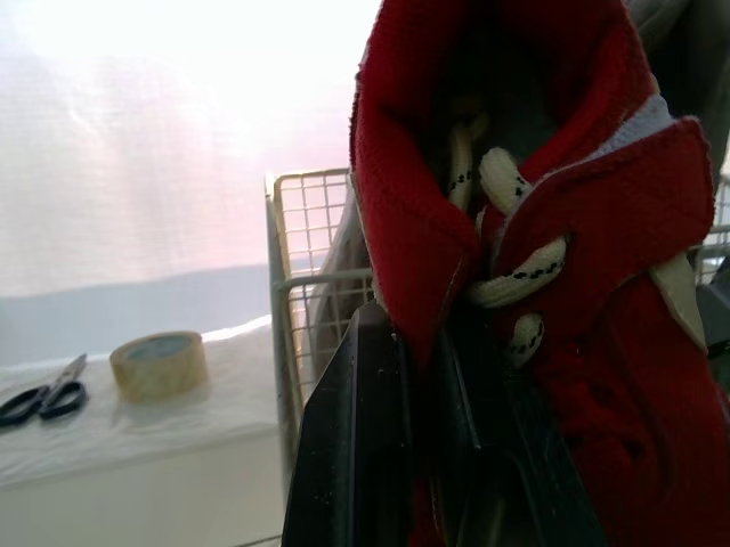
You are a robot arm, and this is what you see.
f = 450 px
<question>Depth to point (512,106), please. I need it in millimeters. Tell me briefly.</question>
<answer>About 93 millimetres.</answer>
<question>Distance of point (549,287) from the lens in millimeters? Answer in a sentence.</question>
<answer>The camera is 76 millimetres from point (549,287).</answer>
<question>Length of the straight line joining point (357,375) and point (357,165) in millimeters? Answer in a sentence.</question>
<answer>The distance is about 36 millimetres.</answer>
